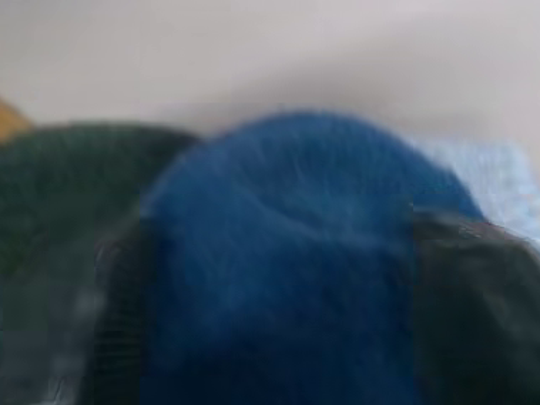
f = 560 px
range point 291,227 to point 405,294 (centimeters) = 2.1
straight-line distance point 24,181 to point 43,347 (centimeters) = 6.3
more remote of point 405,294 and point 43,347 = point 405,294
